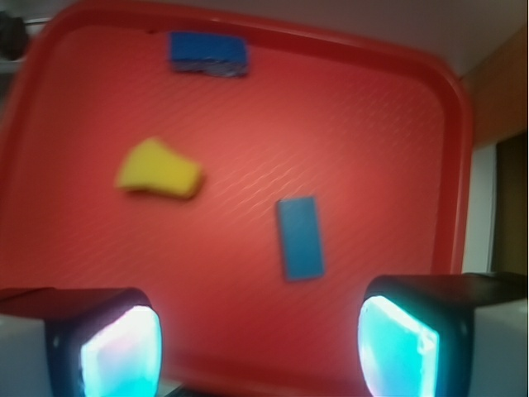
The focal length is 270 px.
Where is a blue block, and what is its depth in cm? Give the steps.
Location: (296, 212)
Edge pixels: (295, 198), (306, 278)
Apparent size = sqrt((306 - 295)^2 + (278 - 198)^2) = 81 px
True size: about 6.2 cm
Depth = focal length * true size / apparent size = 270 * 6.2 / 81 = 20.7 cm
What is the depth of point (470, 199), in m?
0.224
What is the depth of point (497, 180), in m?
0.222
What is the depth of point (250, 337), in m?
0.211
